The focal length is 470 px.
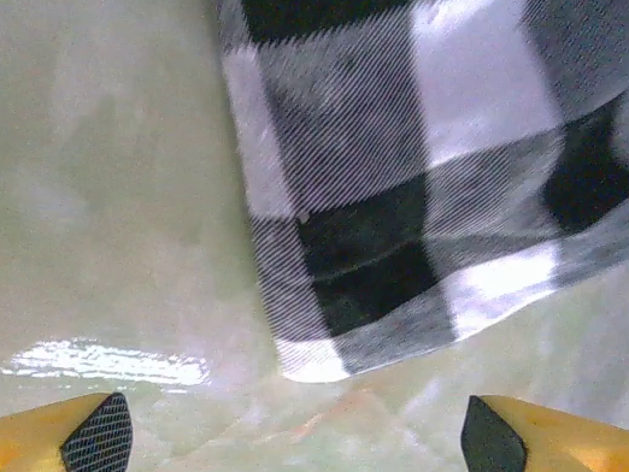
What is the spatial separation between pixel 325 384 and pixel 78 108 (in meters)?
0.116

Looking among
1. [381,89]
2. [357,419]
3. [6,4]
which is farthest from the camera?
[357,419]

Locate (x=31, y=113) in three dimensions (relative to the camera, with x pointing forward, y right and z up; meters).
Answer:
(0.096, -0.059, 0.026)

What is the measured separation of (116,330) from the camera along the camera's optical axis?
11.7cm

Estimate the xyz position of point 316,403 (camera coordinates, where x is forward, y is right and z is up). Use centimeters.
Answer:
(16.4, 0.1, -5.8)

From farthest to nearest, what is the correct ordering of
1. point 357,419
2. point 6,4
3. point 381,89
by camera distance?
point 357,419 → point 381,89 → point 6,4

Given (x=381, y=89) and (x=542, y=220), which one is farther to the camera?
(x=542, y=220)

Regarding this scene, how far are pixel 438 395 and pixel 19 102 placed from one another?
186mm

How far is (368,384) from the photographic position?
17.7 centimetres

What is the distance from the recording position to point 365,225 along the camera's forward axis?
0.121 metres

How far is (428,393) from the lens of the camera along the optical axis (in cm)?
20.1

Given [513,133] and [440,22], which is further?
[513,133]

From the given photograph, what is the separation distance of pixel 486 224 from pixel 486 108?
0.109 feet

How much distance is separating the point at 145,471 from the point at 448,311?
0.102 m

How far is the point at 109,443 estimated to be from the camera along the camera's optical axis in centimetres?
8.3

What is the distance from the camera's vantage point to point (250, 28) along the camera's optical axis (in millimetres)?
102

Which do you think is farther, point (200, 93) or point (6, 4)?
point (200, 93)

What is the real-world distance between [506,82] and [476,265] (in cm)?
5.4

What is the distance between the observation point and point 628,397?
0.340 m

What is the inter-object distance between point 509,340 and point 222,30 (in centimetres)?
19.2

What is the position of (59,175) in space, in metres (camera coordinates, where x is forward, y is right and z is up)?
(0.101, -0.056, 0.013)

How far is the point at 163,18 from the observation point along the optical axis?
10.6cm

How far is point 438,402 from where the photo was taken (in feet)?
0.677
